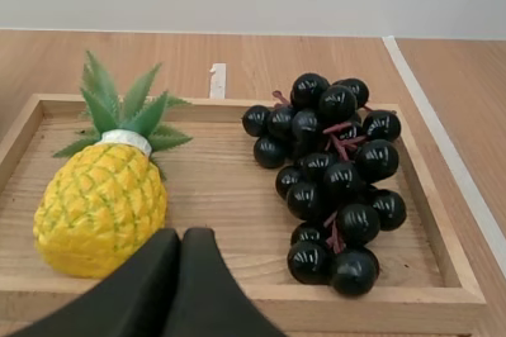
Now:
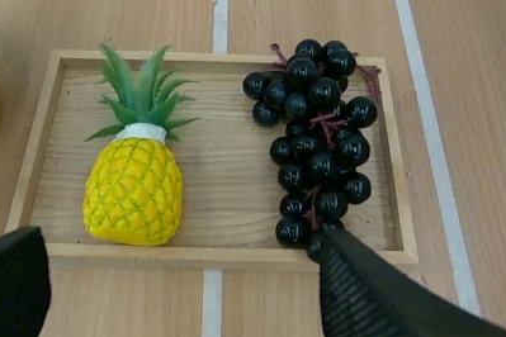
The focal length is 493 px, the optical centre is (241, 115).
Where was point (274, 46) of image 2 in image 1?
[276, 93]
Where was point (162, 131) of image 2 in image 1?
[147, 144]
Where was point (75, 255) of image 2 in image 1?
[13, 290]
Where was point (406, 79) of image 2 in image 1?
[424, 134]
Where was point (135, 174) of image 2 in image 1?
[107, 167]
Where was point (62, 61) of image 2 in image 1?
[42, 104]
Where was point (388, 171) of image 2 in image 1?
[422, 209]
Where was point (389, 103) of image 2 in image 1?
[411, 141]
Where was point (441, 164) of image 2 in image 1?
[484, 211]
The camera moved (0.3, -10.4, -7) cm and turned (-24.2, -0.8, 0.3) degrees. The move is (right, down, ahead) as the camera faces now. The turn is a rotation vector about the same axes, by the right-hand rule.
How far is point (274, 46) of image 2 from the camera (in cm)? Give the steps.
Match in image 1: (276, 93)
Lens distortion: small
With the camera's turn undone = (276, 93) rotated by (24.2, 0.8, -0.3) degrees = (287, -134)
Shift in y = -134 − 46 = -180 px
Pixels from centre = -134 − 115 = -249 px
Depth = (focal length × move down − pixels from centre × move ahead) ÷ shift = (493 × (-10.4) − (-249) × (-7)) ÷ (-180) = (-5127.2 − 1743) ÷ (-180) = -6870.2 ÷ (-180) = 38.2 cm
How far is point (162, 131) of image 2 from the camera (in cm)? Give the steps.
Match in image 1: (147, 144)
Lens distortion: small
With the camera's turn undone = (147, 144) rotated by (24.2, 0.8, -0.3) degrees = (148, -72)
Shift in y = -72 − 131 = -203 px
Pixels from centre = -72 − 115 = -187 px
Depth = (focal length × move down − pixels from centre × move ahead) ÷ shift = (493 × (-10.4) − (-187) × (-7)) ÷ (-203) = (-5127.2 − 1309) ÷ (-203) = -6436.2 ÷ (-203) = 31.7 cm
